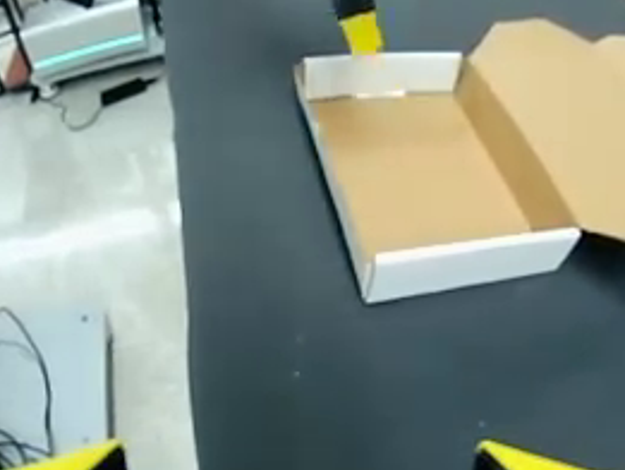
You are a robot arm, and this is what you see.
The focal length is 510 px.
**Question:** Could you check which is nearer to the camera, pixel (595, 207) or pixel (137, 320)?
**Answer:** pixel (595, 207)

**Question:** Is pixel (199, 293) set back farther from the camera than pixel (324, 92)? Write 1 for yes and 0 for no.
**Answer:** 0

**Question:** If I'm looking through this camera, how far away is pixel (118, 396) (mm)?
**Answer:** 999mm

